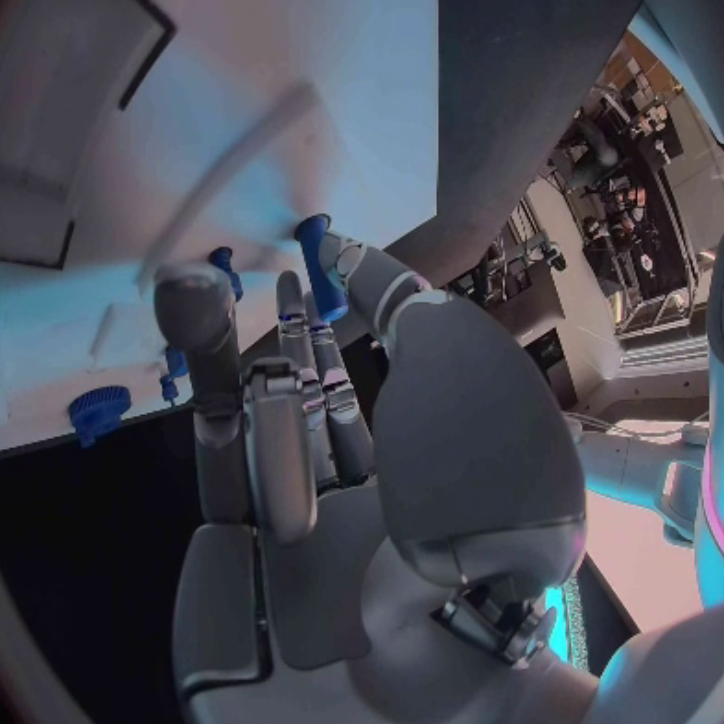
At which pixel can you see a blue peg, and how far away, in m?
(312, 264), 0.118 m

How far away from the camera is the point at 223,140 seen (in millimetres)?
63

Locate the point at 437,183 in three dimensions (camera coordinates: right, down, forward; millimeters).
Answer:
(56, -108, 160)

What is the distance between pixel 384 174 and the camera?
12.4 cm

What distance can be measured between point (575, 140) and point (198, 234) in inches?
111.53

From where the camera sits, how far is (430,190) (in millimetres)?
162

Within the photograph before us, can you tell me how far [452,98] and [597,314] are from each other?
11.562ft

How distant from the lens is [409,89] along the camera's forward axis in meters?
0.077

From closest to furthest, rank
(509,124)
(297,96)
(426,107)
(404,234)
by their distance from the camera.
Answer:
1. (297,96)
2. (426,107)
3. (509,124)
4. (404,234)

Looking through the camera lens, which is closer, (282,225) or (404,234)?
(282,225)

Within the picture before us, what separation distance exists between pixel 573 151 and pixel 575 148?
0.244 ft

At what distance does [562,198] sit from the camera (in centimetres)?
205.2

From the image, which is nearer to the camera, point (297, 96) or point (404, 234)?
point (297, 96)

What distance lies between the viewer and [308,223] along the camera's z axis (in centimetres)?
11.9

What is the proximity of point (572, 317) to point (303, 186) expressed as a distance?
11.131ft

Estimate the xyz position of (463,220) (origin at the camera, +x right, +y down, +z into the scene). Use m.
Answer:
(0.121, -0.137, 0.262)

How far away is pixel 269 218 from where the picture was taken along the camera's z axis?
0.105 meters

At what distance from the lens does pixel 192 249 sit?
9.2 cm
